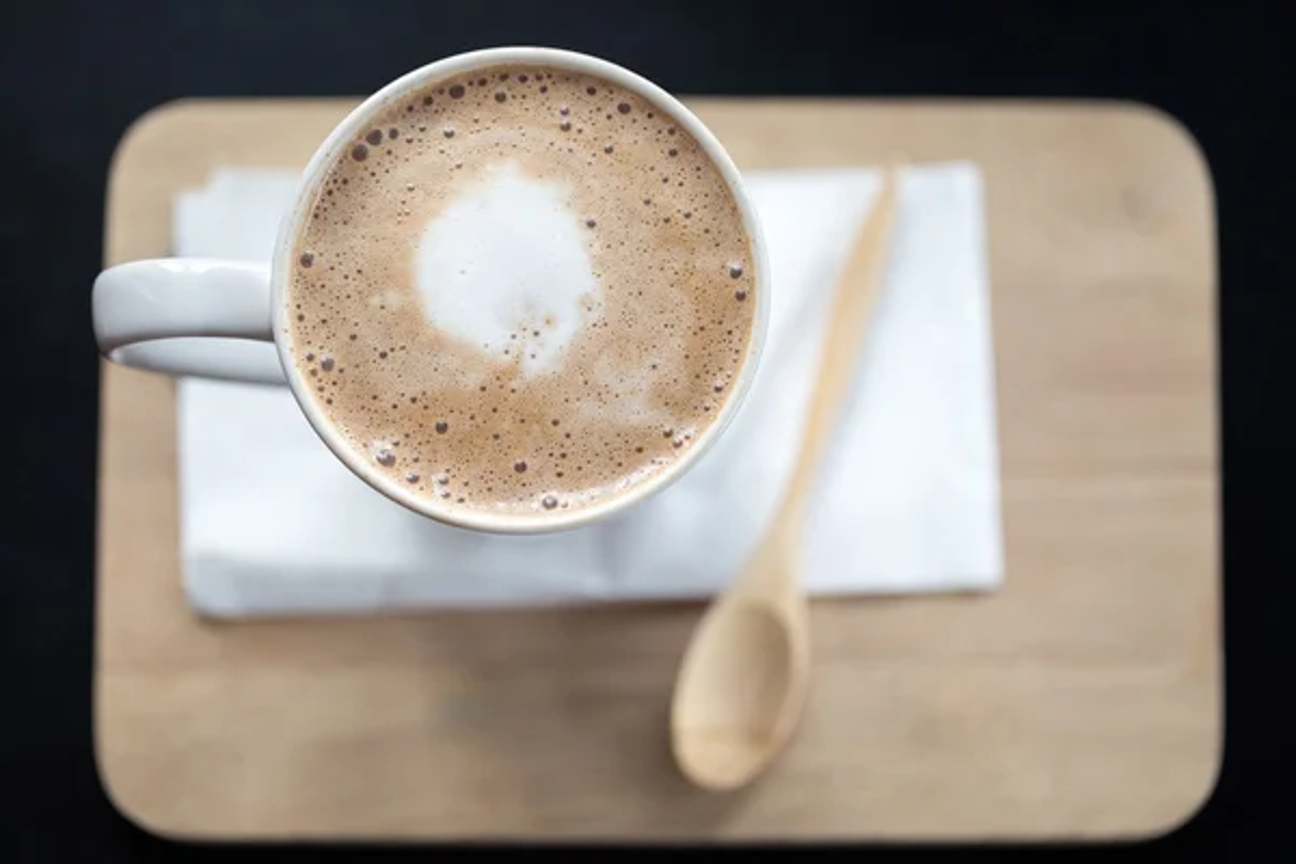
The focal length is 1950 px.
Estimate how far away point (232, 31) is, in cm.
45.6
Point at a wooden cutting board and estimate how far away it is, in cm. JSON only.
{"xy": [891, 670], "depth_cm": 42.6}
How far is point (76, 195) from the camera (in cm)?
45.5
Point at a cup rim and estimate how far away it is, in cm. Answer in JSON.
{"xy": [357, 128], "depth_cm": 33.7}
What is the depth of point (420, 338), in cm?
34.3
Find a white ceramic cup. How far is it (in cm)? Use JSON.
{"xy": [255, 294], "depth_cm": 32.9}
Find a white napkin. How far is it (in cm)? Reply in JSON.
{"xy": [700, 519], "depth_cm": 42.0}
